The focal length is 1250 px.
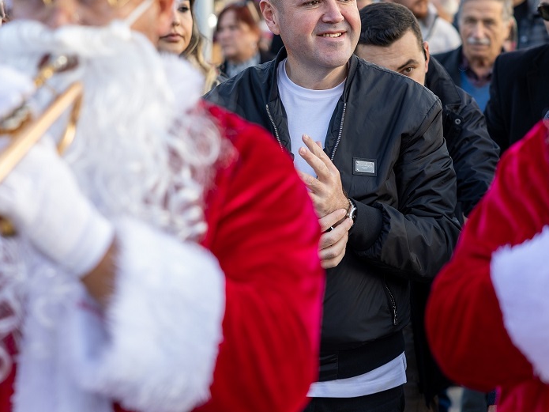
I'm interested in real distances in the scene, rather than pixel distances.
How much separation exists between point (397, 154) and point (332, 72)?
365 millimetres

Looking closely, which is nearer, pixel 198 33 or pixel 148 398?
pixel 148 398

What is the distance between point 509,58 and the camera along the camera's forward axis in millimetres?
5966

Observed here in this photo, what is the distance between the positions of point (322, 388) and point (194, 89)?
160cm

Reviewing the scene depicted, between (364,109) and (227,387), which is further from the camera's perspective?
(364,109)

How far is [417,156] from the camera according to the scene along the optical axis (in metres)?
3.97

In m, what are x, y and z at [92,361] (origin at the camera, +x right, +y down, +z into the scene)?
(-0.31, 0.27, 2.14)

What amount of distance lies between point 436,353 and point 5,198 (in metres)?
0.99

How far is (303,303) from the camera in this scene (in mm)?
2345

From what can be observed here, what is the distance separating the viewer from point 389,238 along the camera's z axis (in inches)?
147

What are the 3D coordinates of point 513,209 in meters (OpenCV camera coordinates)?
(0.49, 0.01, 2.56)

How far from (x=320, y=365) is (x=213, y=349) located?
1624mm

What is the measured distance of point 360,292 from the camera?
3841mm

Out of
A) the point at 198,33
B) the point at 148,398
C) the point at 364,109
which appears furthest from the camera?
the point at 198,33

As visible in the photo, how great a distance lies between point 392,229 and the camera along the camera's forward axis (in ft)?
12.3

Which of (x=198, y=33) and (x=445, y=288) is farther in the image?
(x=198, y=33)

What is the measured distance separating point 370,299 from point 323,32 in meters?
0.88

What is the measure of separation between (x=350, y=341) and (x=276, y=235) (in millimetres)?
1469

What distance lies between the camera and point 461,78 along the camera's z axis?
715 centimetres

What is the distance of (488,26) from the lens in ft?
22.7

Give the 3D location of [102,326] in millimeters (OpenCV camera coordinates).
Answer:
(-302, 210, 2186)

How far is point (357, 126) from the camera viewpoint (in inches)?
155

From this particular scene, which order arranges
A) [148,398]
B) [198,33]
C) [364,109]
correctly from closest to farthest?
[148,398] < [364,109] < [198,33]
